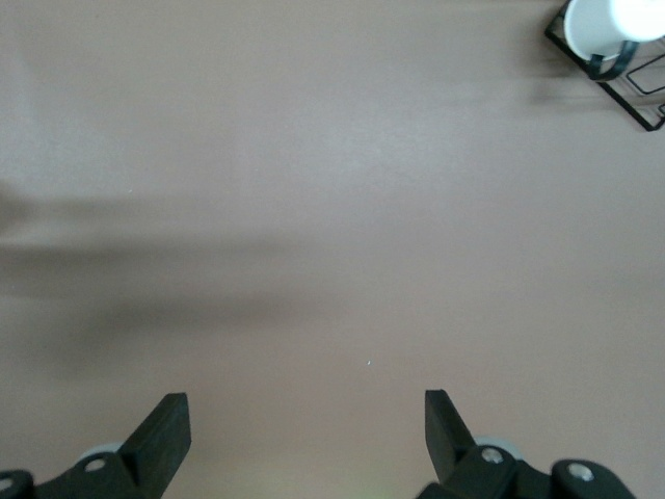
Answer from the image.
Please estimate how far the table near [306, 421] lies from point [162, 37].
(a) 0.604 m
(b) 1.067 m
(c) 1.884 m
a
How far off is point [76, 246] from whoever took this picture?
(a) 0.582 m
(b) 1.242 m
(c) 0.273 m
a
Which sits closer to the camera, point [168, 35] or point [261, 467], in this frame?
(a) point [168, 35]
(b) point [261, 467]
a
What is the distance between the camera and the table near [306, 421]?
(a) 0.146 m
(b) 0.308 m
(c) 1.365 m
(d) 0.648 m
d
Q: distance between point [168, 35] and point [466, 164]?
(a) 0.223 m
(b) 0.451 m
(c) 0.110 m
b
